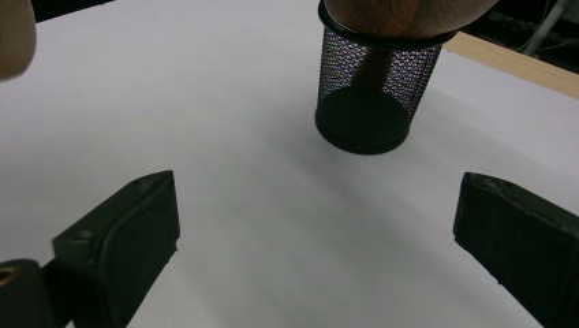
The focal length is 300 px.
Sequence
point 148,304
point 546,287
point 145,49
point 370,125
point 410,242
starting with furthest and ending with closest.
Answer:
1. point 145,49
2. point 370,125
3. point 410,242
4. point 148,304
5. point 546,287

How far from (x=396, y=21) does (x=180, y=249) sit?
0.18 m

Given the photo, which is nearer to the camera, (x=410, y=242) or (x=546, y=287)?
(x=546, y=287)

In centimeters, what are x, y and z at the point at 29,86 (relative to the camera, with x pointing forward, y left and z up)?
(30.1, 26.5, 7.8)

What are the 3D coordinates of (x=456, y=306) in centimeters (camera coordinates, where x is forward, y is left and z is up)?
(16.8, -9.6, -8.2)

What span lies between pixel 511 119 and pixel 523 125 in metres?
0.01

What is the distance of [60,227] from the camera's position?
20.2 centimetres

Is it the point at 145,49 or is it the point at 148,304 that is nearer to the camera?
the point at 148,304

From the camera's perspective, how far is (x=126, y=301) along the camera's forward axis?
0.06 meters

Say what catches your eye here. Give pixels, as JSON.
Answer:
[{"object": "mesh cup", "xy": [372, 96]}]

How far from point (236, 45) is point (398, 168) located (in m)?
0.24

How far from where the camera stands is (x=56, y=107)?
0.28 metres

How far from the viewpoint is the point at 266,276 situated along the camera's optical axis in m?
0.18

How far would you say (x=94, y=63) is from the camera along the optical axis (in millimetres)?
327

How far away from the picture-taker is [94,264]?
0.181 ft

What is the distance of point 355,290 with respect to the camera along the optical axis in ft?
0.57

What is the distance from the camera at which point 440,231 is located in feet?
0.65

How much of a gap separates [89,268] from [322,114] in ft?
0.68
